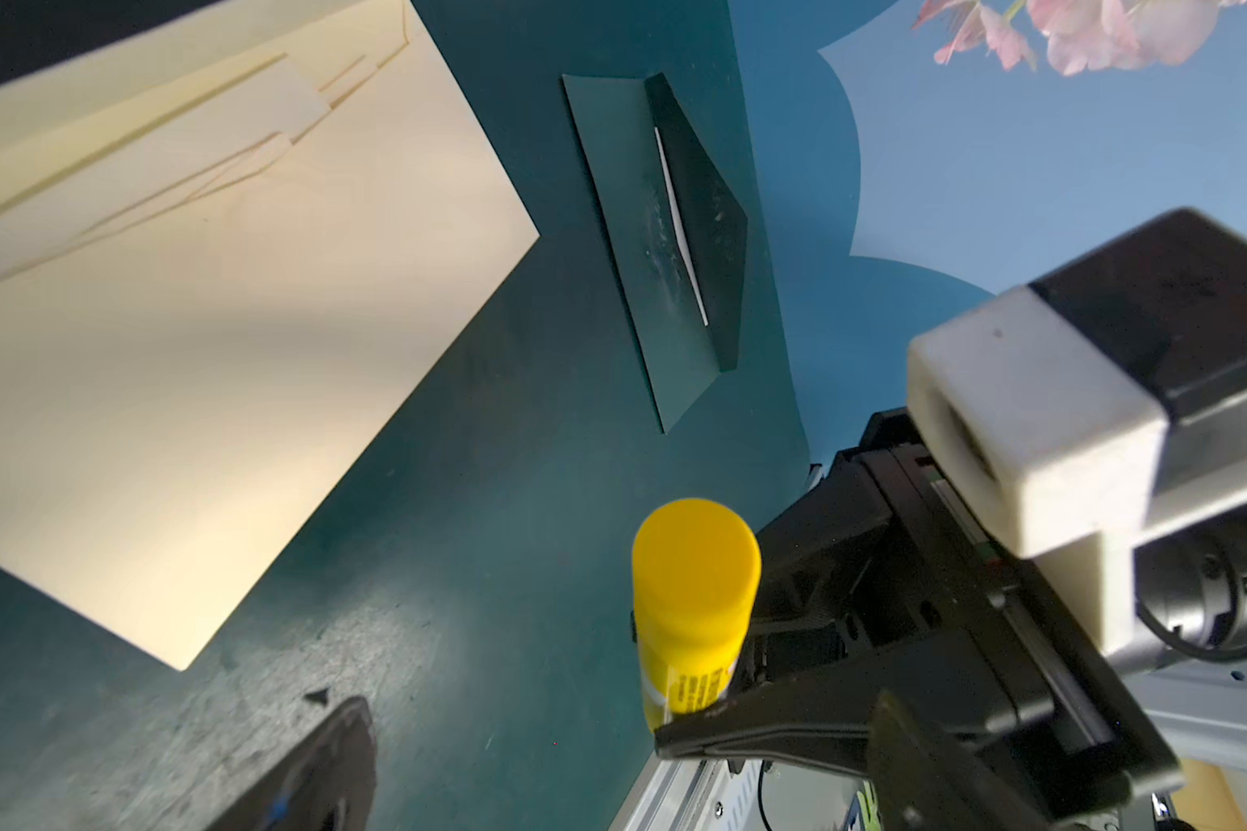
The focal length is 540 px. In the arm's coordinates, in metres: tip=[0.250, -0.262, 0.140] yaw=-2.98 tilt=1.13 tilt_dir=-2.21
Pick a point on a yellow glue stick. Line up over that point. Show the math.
Yellow glue stick: pixel (696, 545)
Spot straight below the gripper: (272, 622)
Offset right in the picture: about 0.011 m
Offset up in the picture: about 0.025 m
Picture right, in the arm's axes = (cos(yaw), sin(yaw)) = (cos(-2.98), sin(-2.98)) = (-0.987, -0.161)
Picture up, in the arm's axes = (-sin(yaw), cos(yaw)) = (0.161, -0.987)
Move = offset right * picture right + offset up * picture up = 0.011 * (-0.987, -0.161) + 0.025 * (0.161, -0.987) = (-0.007, -0.026) m
New position = tip + move = (0.250, -0.262) + (-0.007, -0.026) = (0.243, -0.288) m
Distance to move = sqrt((-0.007)^2 + (-0.026)^2) = 0.027 m
Lined up before moving (within 0.02 m)? 0.027 >= 0.02, so no
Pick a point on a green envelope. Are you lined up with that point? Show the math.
Green envelope: pixel (637, 135)
Spot straight below the gripper: (272, 622)
Offset right in the picture: about 0.199 m
Offset up in the picture: about 0.270 m
Picture right, in the arm's axes = (cos(yaw), sin(yaw)) = (cos(-2.98), sin(-2.98)) = (-0.987, -0.161)
Picture up, in the arm's axes = (-sin(yaw), cos(yaw)) = (0.161, -0.987)
Move = offset right * picture right + offset up * picture up = 0.199 * (-0.987, -0.161) + 0.270 * (0.161, -0.987) = (-0.153, -0.299) m
New position = tip + move = (0.250, -0.262) + (-0.153, -0.299) = (0.097, -0.561) m
Distance to move = sqrt((-0.153)^2 + (-0.299)^2) = 0.336 m
Lined up (within 0.02 m)? 0.336 >= 0.02, so no
